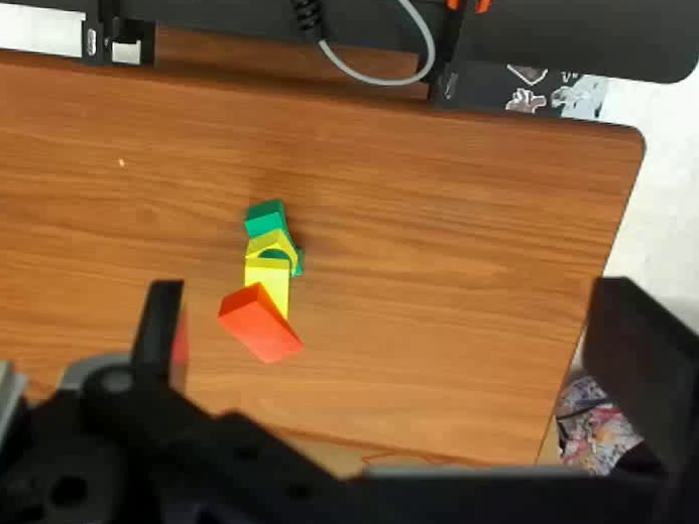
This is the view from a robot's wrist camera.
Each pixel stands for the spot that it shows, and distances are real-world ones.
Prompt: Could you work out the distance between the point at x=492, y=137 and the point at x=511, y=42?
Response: About 72 millimetres

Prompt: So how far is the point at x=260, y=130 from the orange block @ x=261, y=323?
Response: About 181 millimetres

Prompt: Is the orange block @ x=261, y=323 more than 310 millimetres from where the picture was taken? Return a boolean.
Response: True

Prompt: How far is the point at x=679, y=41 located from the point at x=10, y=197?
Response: About 545 millimetres

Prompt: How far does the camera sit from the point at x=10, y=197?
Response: About 619 millimetres

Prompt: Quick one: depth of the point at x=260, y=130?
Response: About 584 millimetres

